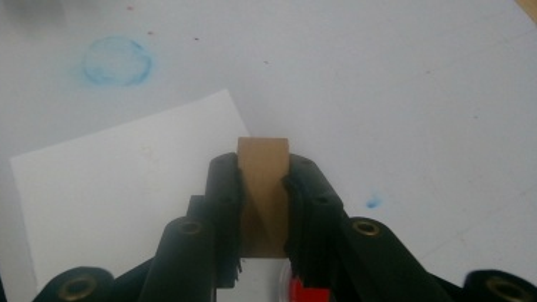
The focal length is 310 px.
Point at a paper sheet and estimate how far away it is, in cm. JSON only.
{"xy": [107, 184], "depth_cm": 19.4}
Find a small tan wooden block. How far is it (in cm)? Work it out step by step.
Pixel: (262, 153)
Edge pixels: (263, 138), (263, 257)
Span in pixels = 257 - 138 = 119 px
Actual span: about 3.7 cm
Depth = focal length * actual span / span in pixels = 310 * 3.7 / 119 = 9.6 cm
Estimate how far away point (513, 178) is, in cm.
23.9
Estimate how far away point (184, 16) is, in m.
0.249
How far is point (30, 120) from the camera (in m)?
0.202
